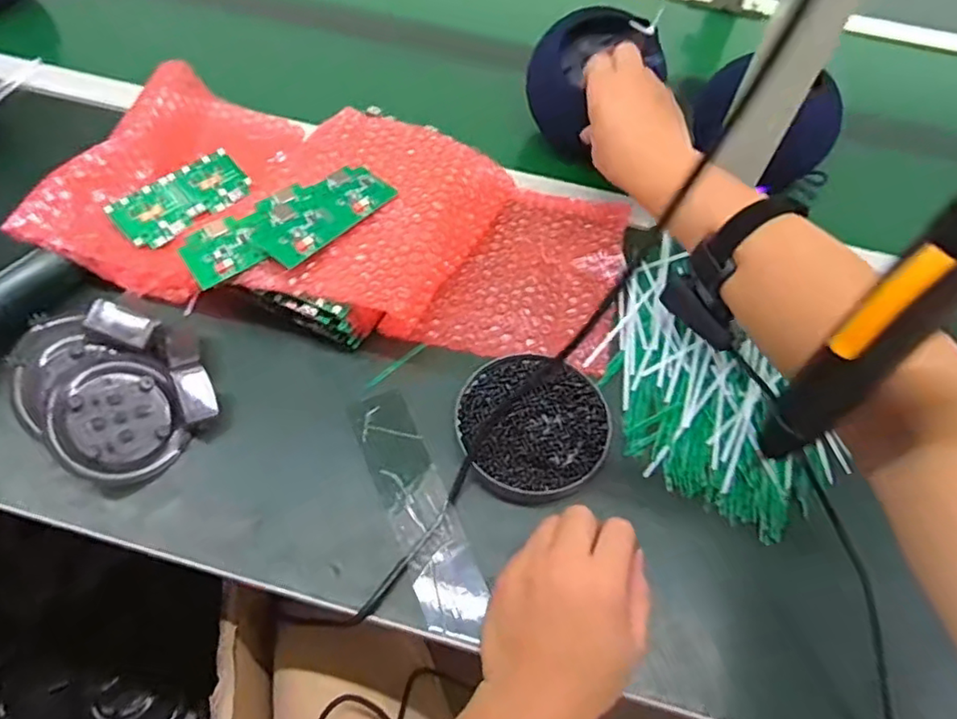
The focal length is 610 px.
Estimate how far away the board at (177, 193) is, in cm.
53.5
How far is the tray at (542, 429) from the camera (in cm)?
46.0
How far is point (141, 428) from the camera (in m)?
0.418
